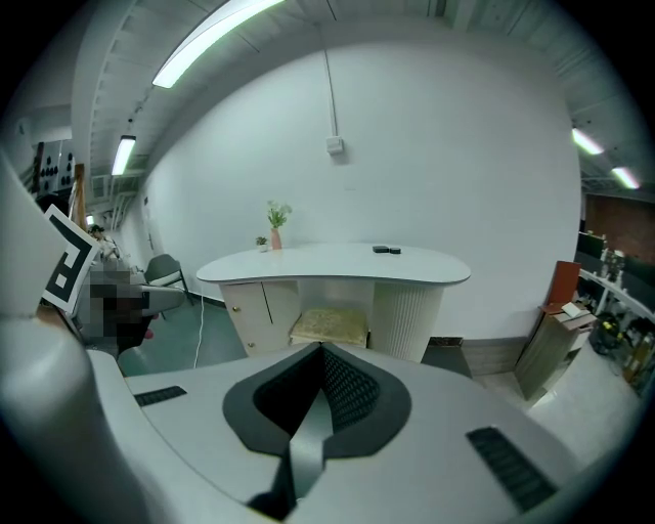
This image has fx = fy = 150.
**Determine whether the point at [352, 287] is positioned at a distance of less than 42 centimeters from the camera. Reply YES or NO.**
NO.

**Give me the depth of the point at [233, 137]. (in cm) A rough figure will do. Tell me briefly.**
The camera is separated from the point at [233, 137] by 98 centimeters.

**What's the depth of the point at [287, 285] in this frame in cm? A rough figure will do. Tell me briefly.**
The point at [287, 285] appears at a camera distance of 79 centimeters.

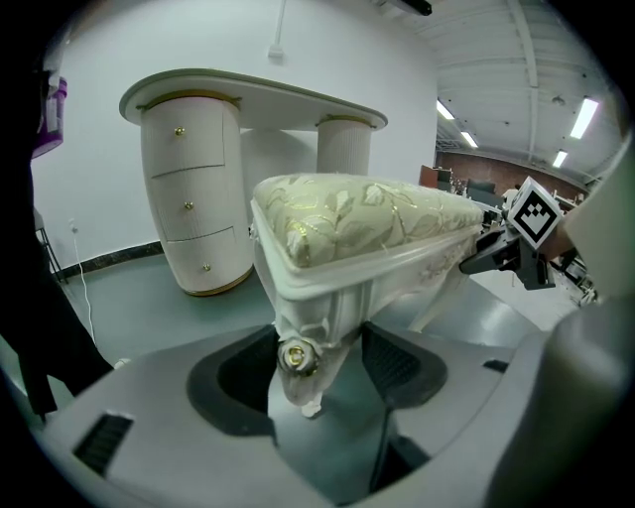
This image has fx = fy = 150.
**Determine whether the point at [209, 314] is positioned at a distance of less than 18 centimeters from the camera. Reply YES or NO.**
NO.

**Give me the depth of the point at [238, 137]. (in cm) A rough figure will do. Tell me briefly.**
The camera is separated from the point at [238, 137] by 43 centimeters.

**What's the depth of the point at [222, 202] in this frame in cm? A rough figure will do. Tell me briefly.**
The point at [222, 202] appears at a camera distance of 44 centimeters.

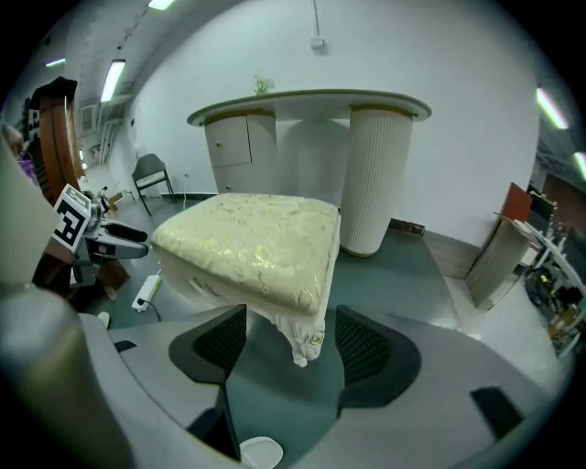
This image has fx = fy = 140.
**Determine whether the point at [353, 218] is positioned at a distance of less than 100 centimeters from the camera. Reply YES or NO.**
YES.

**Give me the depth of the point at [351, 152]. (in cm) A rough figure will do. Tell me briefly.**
The camera is separated from the point at [351, 152] by 52 centimeters.

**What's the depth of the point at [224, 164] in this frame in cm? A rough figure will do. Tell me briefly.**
The point at [224, 164] appears at a camera distance of 58 centimeters.

